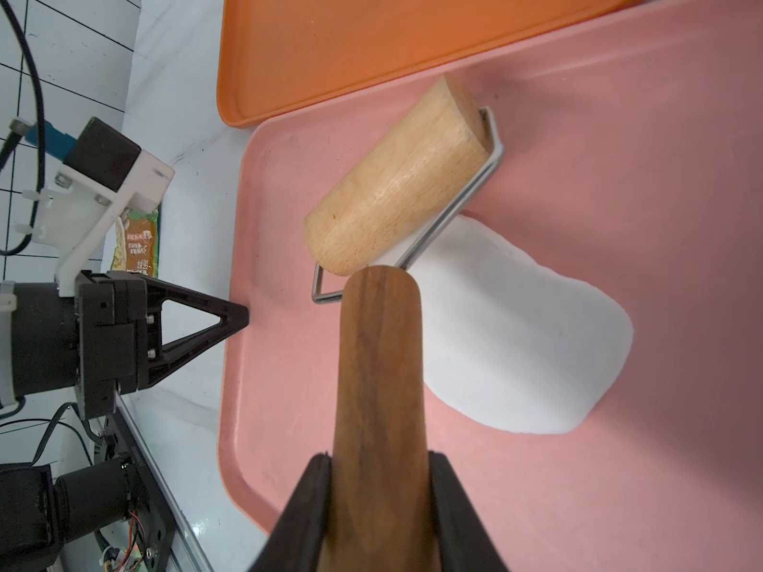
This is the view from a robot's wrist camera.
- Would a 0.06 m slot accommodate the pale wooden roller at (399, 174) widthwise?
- Yes
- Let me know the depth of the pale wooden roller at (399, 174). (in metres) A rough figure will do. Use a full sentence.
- The camera is separated from the pale wooden roller at (399, 174) by 0.13 m.
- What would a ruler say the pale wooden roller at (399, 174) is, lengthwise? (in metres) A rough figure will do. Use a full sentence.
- At full length, the pale wooden roller at (399, 174) measures close to 0.10 m.
